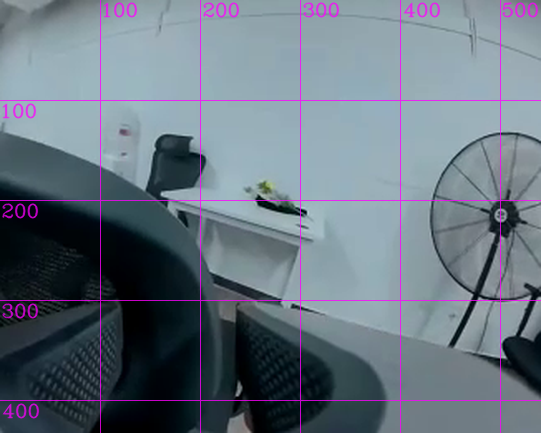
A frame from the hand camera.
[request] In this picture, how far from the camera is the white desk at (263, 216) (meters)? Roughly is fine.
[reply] 1.7
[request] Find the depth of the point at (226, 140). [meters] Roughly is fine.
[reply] 2.1
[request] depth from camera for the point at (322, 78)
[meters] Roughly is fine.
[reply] 1.9
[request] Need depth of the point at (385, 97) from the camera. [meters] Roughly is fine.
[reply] 1.9
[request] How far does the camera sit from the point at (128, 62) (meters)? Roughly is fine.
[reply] 2.1
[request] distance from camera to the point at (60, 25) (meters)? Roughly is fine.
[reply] 2.2
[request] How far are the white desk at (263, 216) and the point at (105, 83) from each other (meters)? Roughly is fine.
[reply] 2.5
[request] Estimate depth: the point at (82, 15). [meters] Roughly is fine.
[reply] 2.1
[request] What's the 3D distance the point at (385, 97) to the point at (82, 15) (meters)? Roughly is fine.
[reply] 3.9
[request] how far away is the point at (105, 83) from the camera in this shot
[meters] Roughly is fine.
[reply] 2.2
